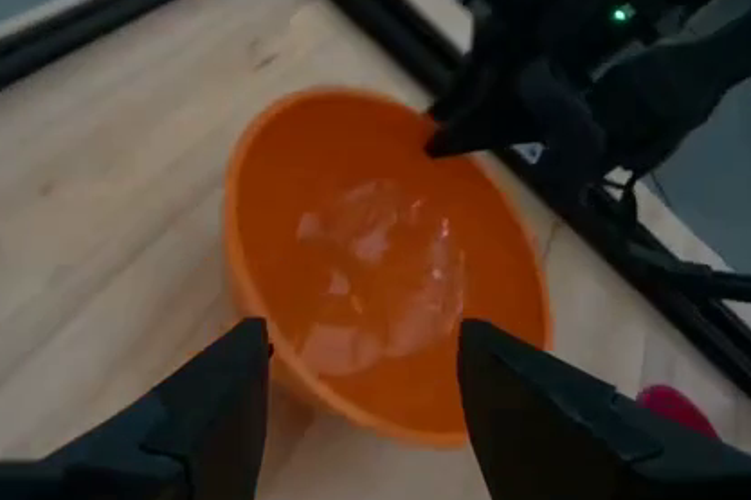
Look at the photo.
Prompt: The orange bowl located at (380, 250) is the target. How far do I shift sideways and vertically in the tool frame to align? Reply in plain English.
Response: To line the gripper up with the orange bowl located at (380, 250) in its own frame, it should move 0.028 metres right and 0.083 metres down.

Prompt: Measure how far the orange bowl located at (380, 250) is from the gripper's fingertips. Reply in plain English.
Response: Measured from the fingertips, the orange bowl is 0.293 metres away.

